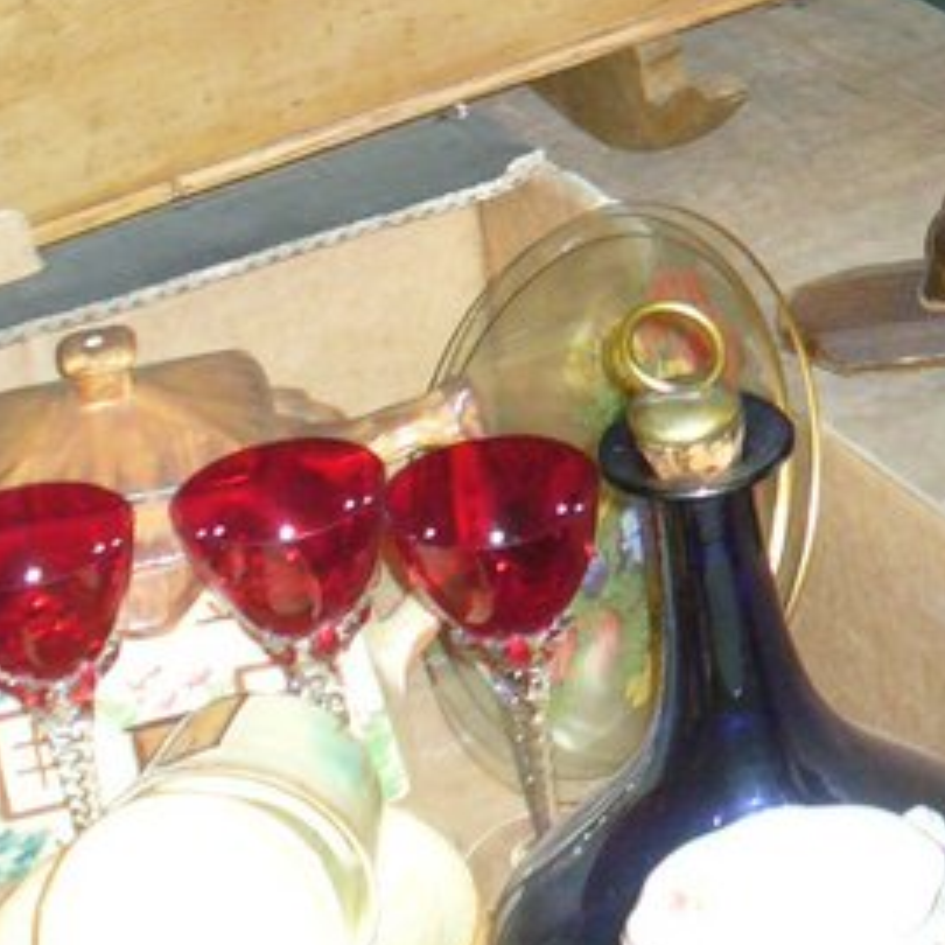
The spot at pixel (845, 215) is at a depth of 6.7 feet.
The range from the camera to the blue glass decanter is 5.0 feet.
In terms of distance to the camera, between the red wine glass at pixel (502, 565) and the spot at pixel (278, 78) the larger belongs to the spot at pixel (278, 78).
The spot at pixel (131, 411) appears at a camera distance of 5.5 feet.
